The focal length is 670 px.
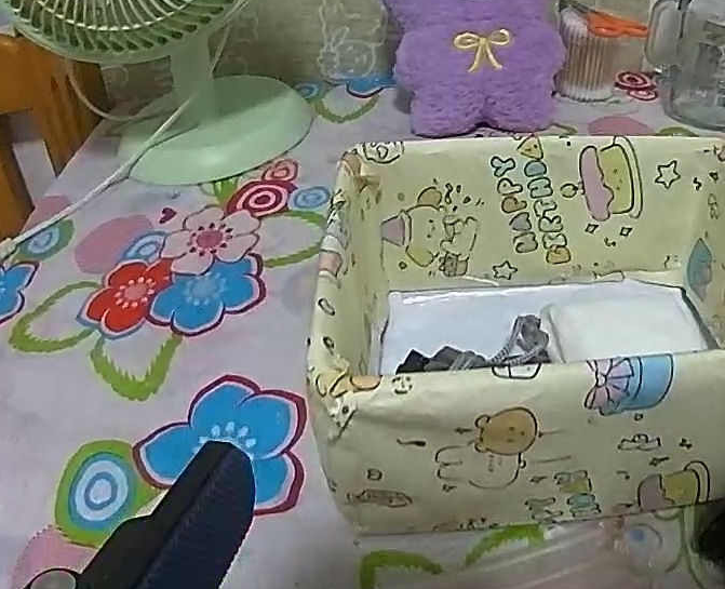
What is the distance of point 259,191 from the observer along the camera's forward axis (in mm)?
482

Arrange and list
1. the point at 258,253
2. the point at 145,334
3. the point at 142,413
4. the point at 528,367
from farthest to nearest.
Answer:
the point at 258,253 → the point at 145,334 → the point at 142,413 → the point at 528,367

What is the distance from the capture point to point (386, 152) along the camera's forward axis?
0.310 m

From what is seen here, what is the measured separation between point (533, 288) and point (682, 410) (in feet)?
0.517

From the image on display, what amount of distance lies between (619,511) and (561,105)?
0.409 m

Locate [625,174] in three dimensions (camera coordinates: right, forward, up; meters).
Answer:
(0.129, 0.307, 0.060)

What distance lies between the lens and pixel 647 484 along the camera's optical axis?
230 millimetres

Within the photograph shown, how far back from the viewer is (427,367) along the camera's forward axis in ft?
0.889

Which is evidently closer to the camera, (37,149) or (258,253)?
(258,253)

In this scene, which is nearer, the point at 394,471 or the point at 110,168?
the point at 394,471

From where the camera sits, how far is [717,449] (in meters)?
0.214

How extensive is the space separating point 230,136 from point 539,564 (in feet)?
1.300

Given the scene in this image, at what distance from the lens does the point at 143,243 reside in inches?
17.56

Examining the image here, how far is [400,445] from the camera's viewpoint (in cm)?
20.8

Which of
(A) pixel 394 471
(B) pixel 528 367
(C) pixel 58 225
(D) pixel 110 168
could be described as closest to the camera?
(B) pixel 528 367

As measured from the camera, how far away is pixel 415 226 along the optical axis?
13.05 inches

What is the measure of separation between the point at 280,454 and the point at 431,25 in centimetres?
35.0

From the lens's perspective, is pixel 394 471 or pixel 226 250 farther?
pixel 226 250

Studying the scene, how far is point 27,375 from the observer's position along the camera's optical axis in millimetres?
359

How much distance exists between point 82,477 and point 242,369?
10.3 centimetres

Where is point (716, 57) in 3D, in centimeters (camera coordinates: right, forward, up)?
(28.1, 45.8, 19.4)

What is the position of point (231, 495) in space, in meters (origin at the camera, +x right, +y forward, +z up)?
(-0.024, 0.110, -0.034)

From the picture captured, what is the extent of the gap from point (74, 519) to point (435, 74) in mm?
396
